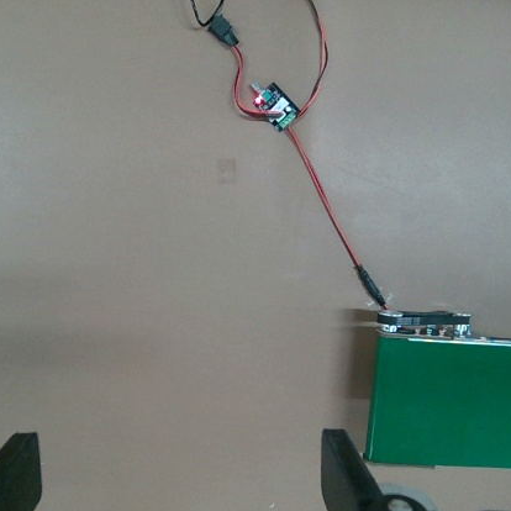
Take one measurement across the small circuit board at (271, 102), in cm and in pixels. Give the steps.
Real size ≈ 6.2 cm
Endpoints: (254, 85), (291, 121)
Size in pixels = √((291 − 254)² + (121 − 85)²) = 52 px
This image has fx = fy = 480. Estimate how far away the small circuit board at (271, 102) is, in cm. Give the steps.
Depth = focal length × real size ÷ size in pixels = 480 × 6.2 ÷ 52 = 57.2 cm
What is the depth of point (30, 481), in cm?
14.3
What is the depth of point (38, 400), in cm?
60.3
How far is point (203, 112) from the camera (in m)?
0.574
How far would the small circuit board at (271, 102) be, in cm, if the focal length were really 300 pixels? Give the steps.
Depth = focal length × real size ÷ size in pixels = 300 × 6.2 ÷ 52 = 35.8 cm
